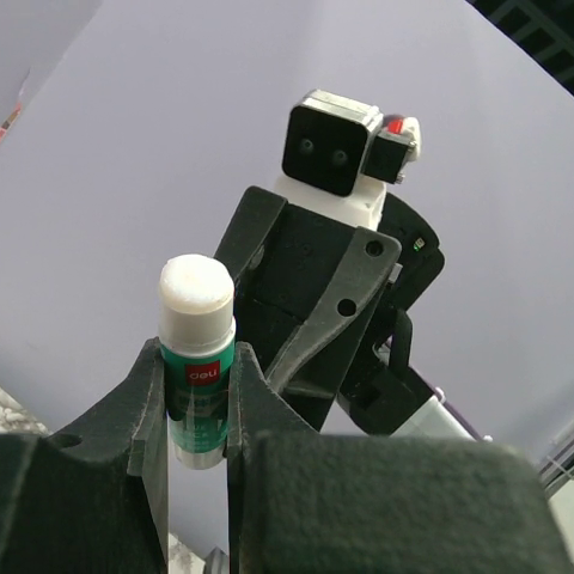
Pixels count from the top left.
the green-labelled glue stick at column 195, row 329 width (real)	1.8 centimeters.
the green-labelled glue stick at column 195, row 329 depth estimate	10.9 centimeters.
